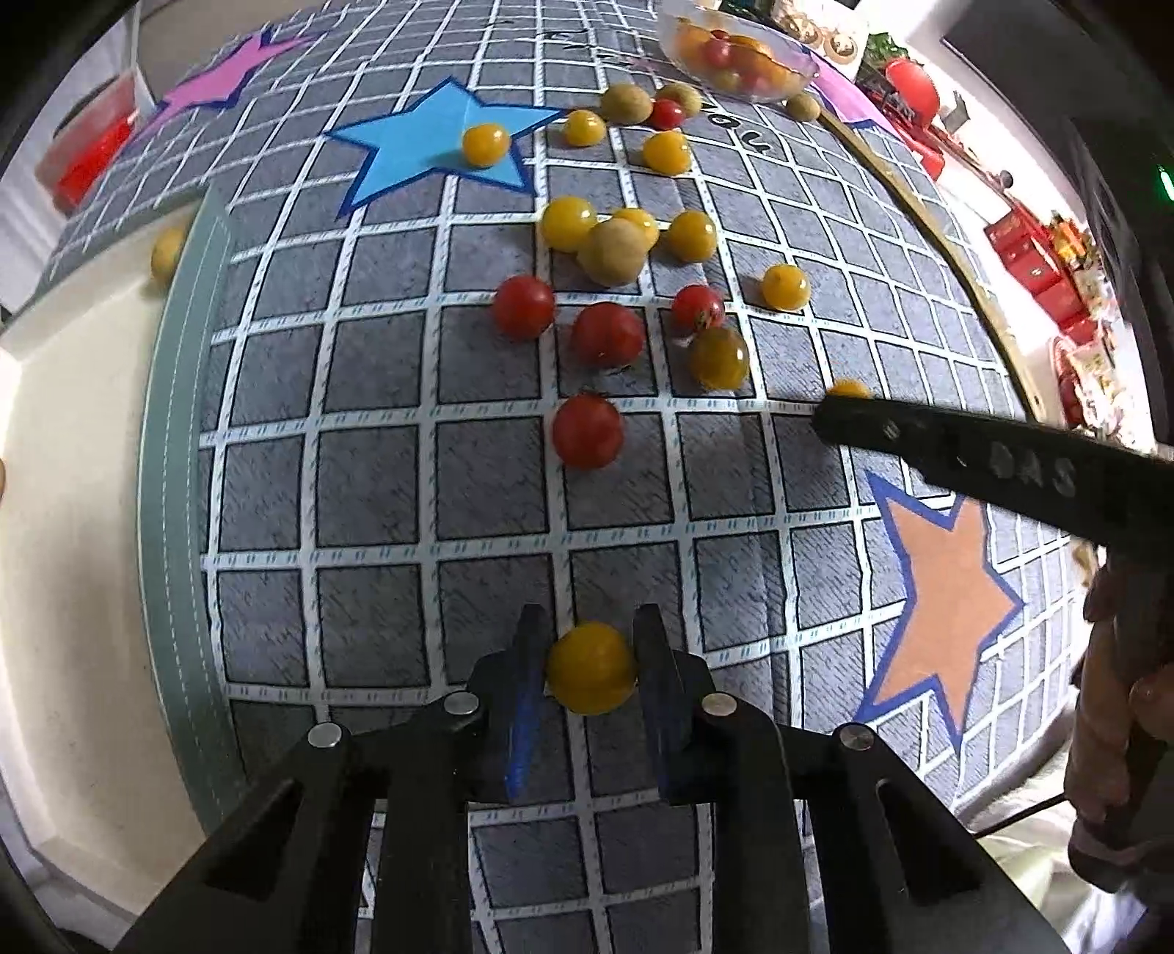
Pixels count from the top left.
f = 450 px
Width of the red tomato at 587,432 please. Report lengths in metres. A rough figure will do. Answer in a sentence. I'd put it at 0.02 meters.
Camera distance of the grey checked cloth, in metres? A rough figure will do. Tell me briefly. Roughly 0.13 meters from the viewpoint.
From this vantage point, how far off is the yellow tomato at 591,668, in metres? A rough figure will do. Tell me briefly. 0.11 meters from the camera.
